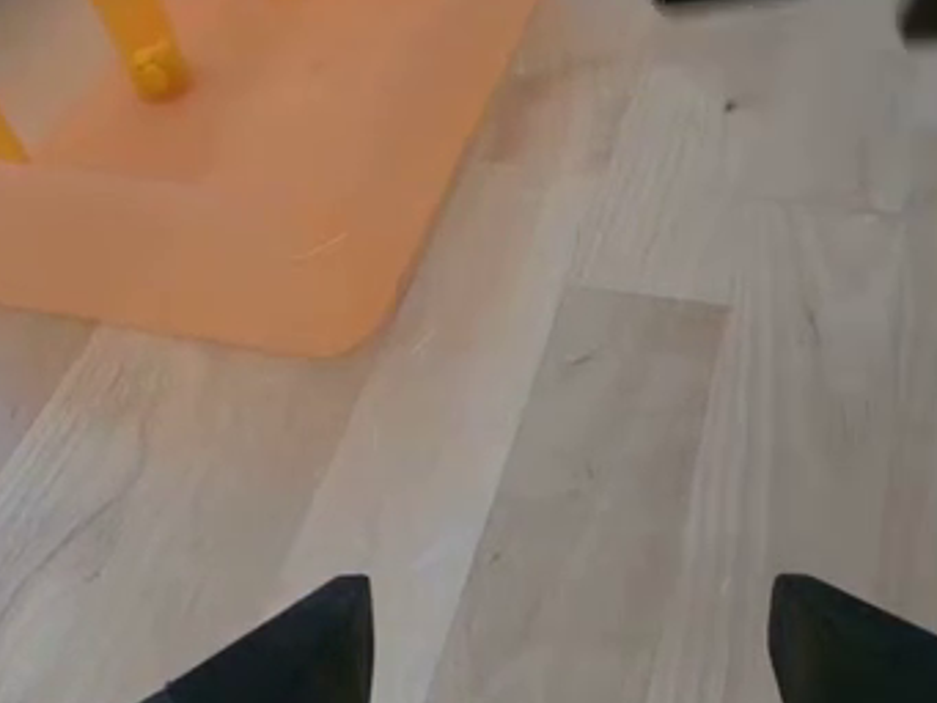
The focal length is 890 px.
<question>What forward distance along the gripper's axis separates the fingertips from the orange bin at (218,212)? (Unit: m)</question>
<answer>0.119 meters</answer>
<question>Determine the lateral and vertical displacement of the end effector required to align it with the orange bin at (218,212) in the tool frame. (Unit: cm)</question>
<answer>7.6 centimeters left, 4.0 centimeters up</answer>
